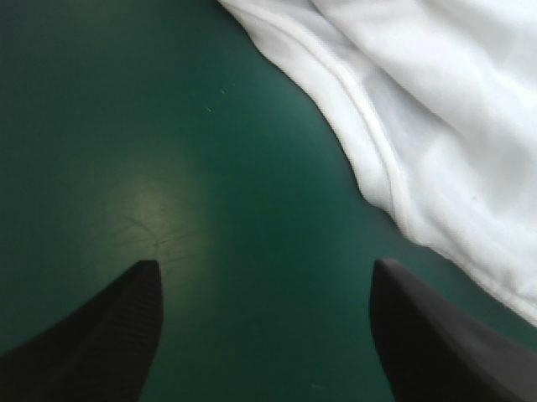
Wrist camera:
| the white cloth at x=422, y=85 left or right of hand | Right |
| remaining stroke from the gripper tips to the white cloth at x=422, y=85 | 11.2 centimeters |
